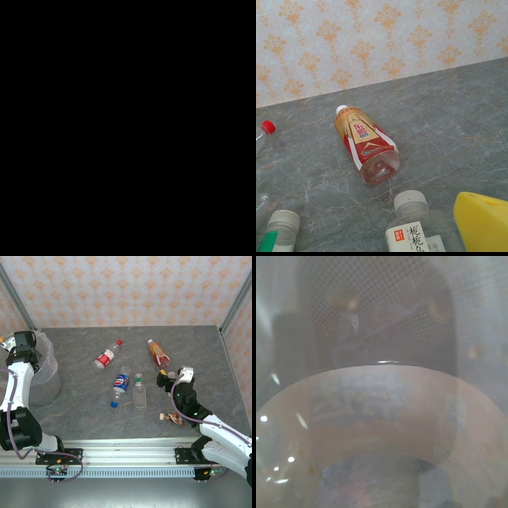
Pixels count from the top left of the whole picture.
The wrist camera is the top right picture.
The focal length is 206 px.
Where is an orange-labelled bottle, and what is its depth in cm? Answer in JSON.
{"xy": [365, 144], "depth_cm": 30.8}
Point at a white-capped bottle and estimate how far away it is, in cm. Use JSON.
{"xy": [410, 202], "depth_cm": 24.2}
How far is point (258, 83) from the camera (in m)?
0.583
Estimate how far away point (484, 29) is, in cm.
48.2
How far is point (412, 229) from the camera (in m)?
0.212
